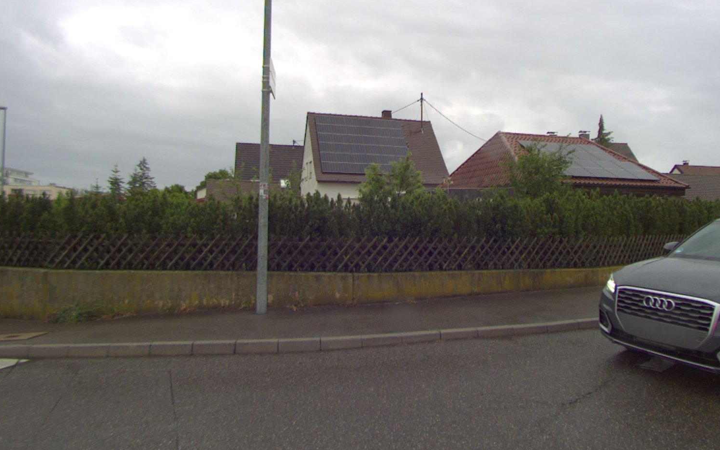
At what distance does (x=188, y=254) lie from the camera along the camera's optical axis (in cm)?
787

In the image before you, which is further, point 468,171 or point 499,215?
point 468,171

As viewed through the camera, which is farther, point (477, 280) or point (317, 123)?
point (317, 123)

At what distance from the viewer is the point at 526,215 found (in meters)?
8.79

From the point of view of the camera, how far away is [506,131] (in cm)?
2208

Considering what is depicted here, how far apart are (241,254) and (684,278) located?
6007mm

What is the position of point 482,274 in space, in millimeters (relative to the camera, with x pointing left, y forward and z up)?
(-2176, 8520, -835)

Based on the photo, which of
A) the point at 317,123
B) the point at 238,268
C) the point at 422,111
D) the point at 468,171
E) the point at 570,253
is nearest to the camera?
the point at 238,268

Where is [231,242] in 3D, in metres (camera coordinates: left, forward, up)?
(2.10, 7.88, -0.28)

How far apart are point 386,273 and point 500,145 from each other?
15.1 m

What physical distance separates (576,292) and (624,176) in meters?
12.9

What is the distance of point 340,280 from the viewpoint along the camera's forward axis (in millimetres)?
7746

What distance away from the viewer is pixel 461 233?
29.1 feet

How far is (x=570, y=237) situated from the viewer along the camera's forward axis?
9.50 metres

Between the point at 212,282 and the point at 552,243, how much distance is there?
6200 millimetres

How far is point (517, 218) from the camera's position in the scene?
8.77m

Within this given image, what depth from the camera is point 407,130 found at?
34587 millimetres

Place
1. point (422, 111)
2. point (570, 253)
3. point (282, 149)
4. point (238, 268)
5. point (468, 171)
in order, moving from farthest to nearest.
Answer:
point (282, 149) > point (422, 111) > point (468, 171) > point (570, 253) > point (238, 268)

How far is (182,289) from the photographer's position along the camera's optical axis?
307 inches

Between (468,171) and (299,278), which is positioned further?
(468,171)

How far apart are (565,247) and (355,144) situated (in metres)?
24.1

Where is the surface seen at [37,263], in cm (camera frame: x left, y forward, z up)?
(536, 802, -61)

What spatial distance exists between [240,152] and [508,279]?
154 ft
